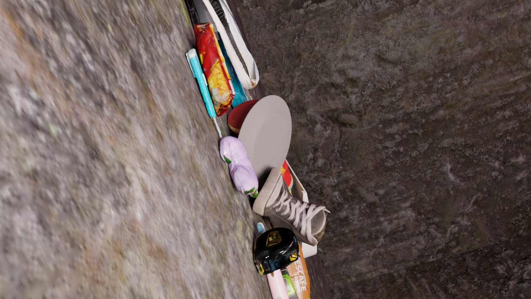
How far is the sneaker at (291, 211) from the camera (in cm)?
72.9
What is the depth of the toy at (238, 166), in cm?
59.0
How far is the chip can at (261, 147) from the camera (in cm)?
79.1
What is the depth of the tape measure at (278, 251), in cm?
59.0
